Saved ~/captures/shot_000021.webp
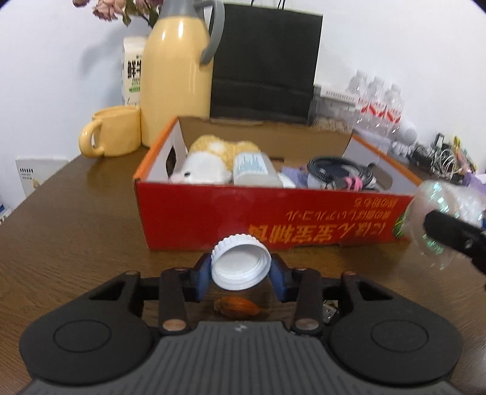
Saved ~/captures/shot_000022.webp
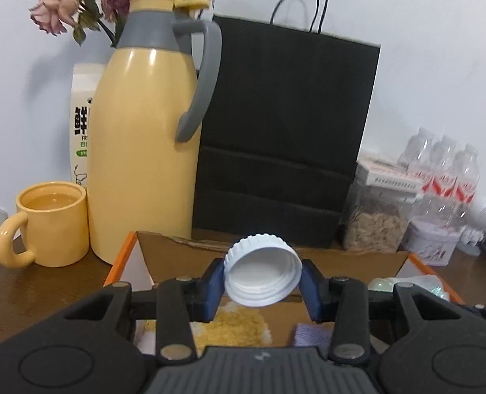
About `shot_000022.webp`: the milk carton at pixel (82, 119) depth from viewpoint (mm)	359
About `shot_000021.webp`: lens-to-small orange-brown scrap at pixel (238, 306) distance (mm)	143
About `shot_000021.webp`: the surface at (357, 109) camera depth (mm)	443
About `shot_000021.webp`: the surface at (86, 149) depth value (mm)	300
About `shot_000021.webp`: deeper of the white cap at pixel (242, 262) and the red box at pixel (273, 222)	red box
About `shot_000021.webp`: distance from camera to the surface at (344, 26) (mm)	440
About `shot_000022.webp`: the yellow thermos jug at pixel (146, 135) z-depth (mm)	282
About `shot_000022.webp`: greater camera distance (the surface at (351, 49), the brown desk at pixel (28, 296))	surface at (351, 49)
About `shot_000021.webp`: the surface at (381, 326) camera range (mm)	51
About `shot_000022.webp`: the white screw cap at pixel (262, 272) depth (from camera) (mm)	151
